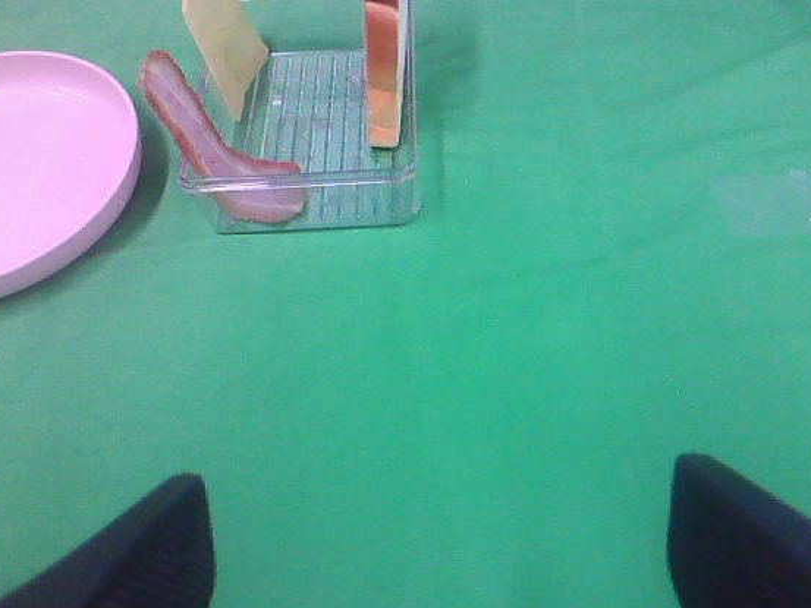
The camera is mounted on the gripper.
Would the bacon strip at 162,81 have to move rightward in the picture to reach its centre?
yes
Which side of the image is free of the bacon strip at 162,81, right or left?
right
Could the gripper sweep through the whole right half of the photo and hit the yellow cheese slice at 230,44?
no
